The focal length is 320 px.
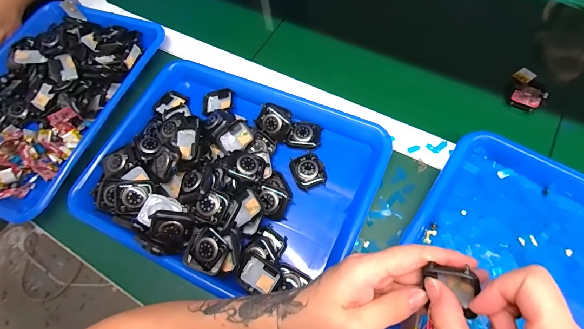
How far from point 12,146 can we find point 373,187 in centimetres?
46.8

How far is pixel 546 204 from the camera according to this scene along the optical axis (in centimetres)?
35.0

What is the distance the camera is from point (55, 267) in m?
1.119

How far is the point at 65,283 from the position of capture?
106.9 centimetres

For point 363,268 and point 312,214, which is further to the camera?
point 312,214

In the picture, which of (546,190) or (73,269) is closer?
(546,190)

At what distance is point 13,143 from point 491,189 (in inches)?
23.54

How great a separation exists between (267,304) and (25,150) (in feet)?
1.243

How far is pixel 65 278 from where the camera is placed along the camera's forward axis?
1.070m

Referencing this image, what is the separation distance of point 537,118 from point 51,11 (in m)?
0.759

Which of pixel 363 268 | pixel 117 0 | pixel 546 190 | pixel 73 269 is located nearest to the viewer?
pixel 363 268

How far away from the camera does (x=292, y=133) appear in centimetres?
40.7

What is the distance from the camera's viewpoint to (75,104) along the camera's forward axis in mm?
429

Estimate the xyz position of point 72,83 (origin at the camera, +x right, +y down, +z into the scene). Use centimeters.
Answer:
(-30.5, -11.3, 44.7)

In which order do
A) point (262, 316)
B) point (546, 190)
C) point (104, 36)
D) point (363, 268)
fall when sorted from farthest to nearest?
point (104, 36) > point (546, 190) > point (262, 316) > point (363, 268)

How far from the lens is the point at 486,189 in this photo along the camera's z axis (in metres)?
0.364

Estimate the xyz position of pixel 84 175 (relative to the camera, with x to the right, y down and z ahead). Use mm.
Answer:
(-256, 14, 397)

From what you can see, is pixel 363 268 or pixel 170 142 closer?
pixel 363 268

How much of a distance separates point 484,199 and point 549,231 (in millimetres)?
68

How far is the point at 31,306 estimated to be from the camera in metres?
1.042

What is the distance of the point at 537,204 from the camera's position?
0.351 meters

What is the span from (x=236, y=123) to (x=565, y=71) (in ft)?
3.103

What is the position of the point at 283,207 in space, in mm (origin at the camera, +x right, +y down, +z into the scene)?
(-10, 49, 369)
